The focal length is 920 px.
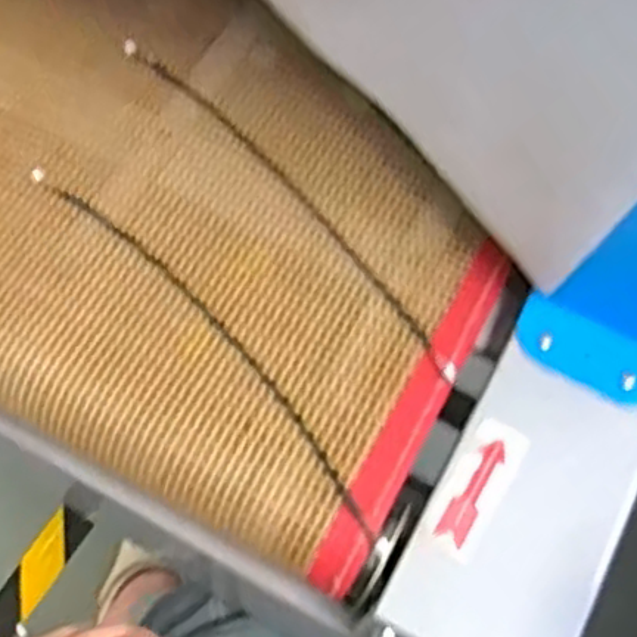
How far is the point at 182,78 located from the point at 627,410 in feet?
1.03

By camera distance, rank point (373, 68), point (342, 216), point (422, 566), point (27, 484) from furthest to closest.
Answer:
point (27, 484), point (342, 216), point (373, 68), point (422, 566)

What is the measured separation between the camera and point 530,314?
482 mm

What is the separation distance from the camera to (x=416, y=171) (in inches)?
21.36

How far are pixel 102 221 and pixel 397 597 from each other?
9.97 inches

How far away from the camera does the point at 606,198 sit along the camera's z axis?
1.341 feet

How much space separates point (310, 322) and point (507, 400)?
0.356ft

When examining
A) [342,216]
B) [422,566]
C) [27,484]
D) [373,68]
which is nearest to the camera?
[422,566]

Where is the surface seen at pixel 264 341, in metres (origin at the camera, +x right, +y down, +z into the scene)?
(-0.028, 0.012, 0.480)

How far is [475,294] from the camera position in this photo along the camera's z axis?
1.645ft

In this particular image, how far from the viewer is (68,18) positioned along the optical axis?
55.6 cm

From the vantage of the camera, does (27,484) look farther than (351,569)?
Yes

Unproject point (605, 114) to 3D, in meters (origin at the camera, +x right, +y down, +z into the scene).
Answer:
(0.116, -0.083, 0.385)

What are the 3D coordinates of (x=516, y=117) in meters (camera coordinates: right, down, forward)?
(0.089, -0.091, 0.424)

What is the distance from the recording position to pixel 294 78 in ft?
1.88

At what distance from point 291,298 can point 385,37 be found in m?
0.14

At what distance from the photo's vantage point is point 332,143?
54.9 cm

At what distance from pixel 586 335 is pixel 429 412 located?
0.09 m

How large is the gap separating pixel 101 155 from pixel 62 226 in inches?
2.05

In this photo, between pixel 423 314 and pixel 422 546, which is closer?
pixel 422 546

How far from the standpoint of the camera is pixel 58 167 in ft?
1.68

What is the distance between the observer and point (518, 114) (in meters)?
0.42

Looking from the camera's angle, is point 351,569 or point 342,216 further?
point 342,216
